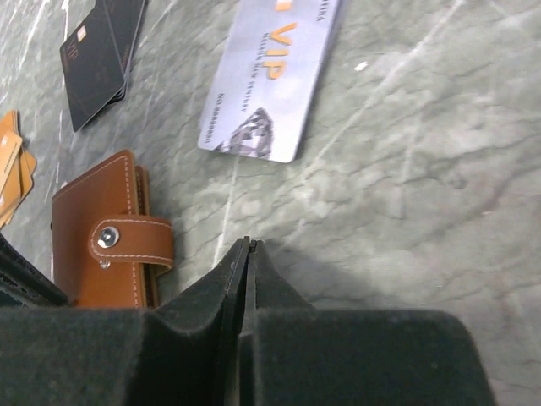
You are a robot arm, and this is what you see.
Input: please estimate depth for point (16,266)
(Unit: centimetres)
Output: It's 16.6 centimetres away.
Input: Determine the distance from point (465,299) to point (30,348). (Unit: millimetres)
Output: Approximately 117 millimetres.
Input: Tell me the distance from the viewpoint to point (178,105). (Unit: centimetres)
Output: 19.8 centimetres.
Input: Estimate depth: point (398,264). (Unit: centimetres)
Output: Roughly 12.6 centimetres.
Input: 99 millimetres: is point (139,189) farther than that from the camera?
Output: yes
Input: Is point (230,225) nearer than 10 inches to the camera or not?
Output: yes
